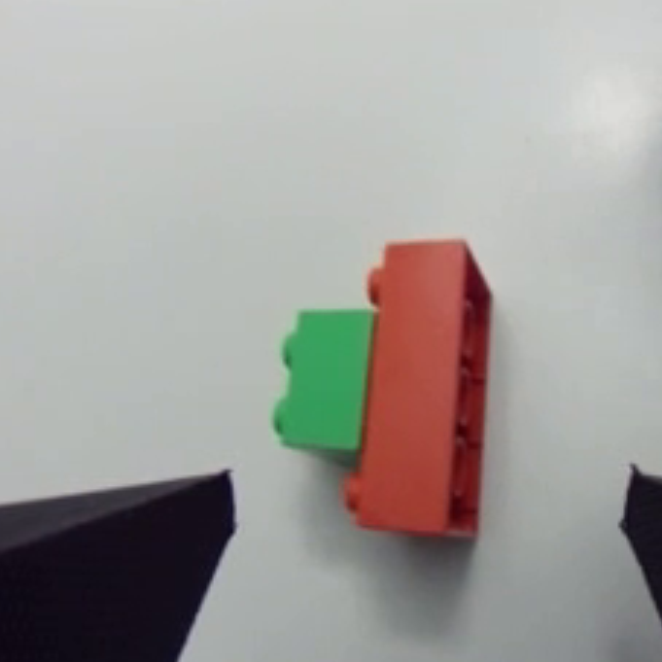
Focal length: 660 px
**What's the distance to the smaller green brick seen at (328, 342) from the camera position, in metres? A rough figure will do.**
0.15 m

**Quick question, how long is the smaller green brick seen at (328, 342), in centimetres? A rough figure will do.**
3 cm

